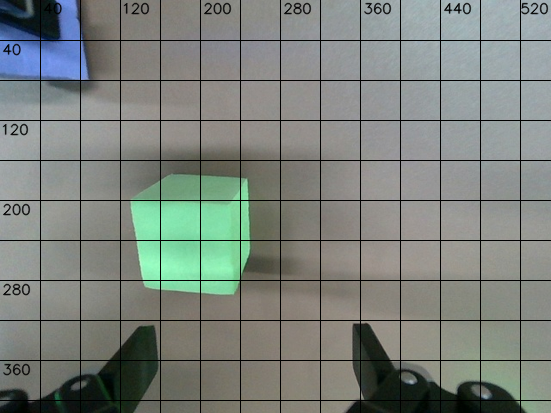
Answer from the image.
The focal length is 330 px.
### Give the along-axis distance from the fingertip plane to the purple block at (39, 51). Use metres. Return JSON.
{"value_m": 0.038}

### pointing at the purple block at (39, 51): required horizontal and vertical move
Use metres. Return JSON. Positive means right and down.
{"right_m": -0.122, "down_m": -0.144}

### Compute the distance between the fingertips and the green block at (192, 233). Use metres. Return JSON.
{"value_m": 0.063}

